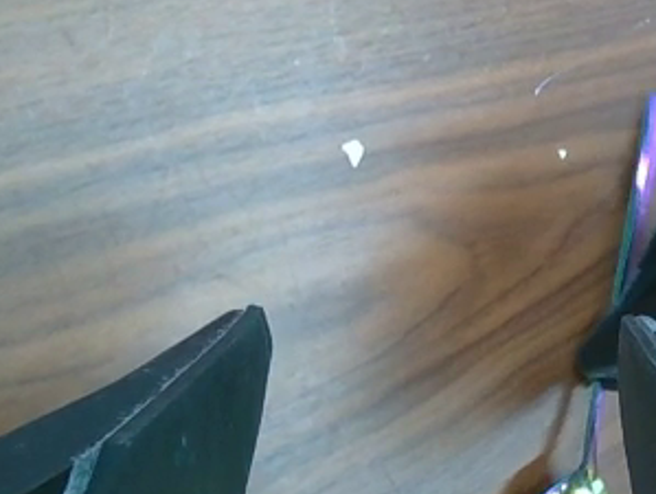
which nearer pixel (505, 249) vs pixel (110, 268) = Pixel (110, 268).
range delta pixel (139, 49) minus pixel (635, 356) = 13 centimetres.
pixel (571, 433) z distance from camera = 32 centimetres.
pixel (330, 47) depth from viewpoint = 29 centimetres.
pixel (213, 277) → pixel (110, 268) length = 3 centimetres.
